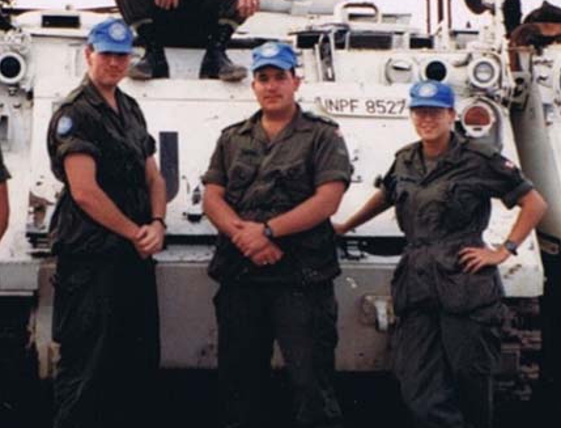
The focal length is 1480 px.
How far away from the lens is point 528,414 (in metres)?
8.21

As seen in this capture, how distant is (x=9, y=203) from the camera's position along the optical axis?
21.6ft

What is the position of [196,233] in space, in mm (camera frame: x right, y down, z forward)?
(-377, 88, 6712)

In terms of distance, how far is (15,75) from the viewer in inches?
280

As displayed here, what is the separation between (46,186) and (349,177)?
1465mm

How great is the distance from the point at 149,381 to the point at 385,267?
1.16 m

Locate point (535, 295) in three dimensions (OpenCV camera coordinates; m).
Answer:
(1.15, 0.37, 6.62)

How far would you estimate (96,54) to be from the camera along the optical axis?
20.1ft

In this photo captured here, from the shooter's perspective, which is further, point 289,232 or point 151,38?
point 151,38

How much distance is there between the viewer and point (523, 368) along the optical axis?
6.80 meters

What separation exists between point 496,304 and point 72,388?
175 centimetres

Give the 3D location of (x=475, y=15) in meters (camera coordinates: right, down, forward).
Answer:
(1.10, -1.13, 8.31)

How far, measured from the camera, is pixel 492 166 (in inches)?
238

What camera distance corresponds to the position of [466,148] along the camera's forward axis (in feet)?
19.9

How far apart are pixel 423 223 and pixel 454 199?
16cm

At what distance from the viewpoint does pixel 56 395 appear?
241 inches

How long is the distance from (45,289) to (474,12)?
119 inches

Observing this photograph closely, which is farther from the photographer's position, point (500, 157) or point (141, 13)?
point (141, 13)

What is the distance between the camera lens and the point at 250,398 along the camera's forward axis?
20.4ft

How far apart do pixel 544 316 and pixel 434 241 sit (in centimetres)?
136

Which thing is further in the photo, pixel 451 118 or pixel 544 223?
pixel 544 223
